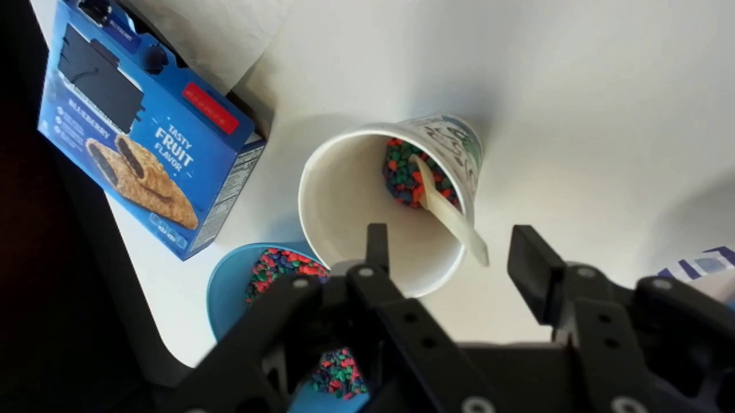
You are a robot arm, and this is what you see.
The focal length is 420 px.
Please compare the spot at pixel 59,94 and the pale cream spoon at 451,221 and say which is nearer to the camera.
pale cream spoon at 451,221
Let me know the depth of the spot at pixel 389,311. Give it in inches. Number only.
4
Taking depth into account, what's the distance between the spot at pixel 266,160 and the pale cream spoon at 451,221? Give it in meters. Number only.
0.22
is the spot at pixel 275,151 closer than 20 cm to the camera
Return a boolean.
false
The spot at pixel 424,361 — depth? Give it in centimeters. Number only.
8
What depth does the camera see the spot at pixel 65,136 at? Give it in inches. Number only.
16
